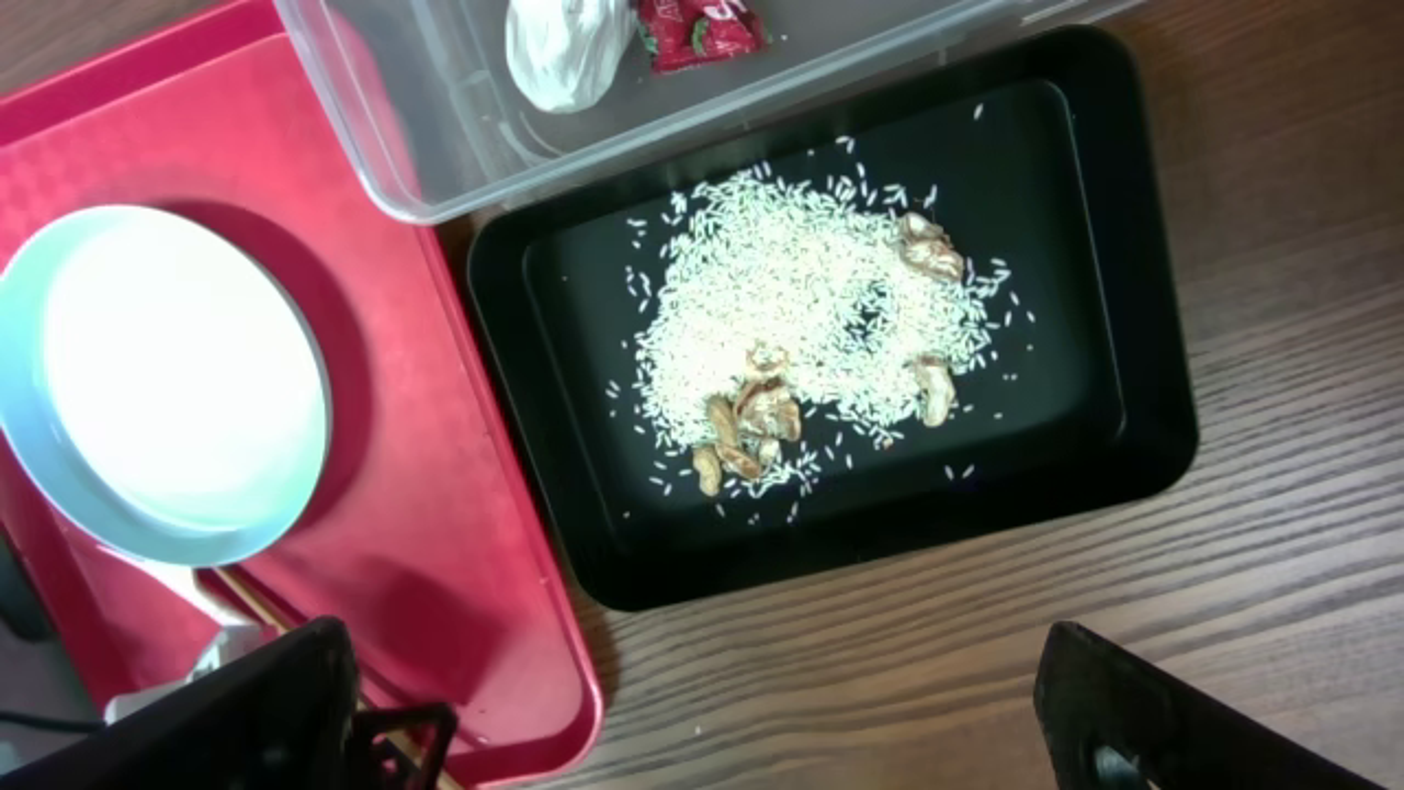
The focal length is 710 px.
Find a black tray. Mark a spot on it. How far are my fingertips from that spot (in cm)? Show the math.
Where the fingertips would meet: at (693, 655), depth ~ 9.5 cm
Black tray: at (1040, 167), depth ~ 29.9 cm
Ahead = object depth - fingertip depth = 29.9 - 9.5 = 20.4 cm
Right of the fingertips ~ 14.6 cm
Down from the fingertips ~ -13.0 cm
Total distance = sqrt(ahead**2 + right**2 + down**2) = sqrt(20.4**2 + 14.6**2 + (-13.0)**2) = 28.3 cm
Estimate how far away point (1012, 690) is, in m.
0.35
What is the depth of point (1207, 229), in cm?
29.8
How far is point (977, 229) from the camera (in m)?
0.31
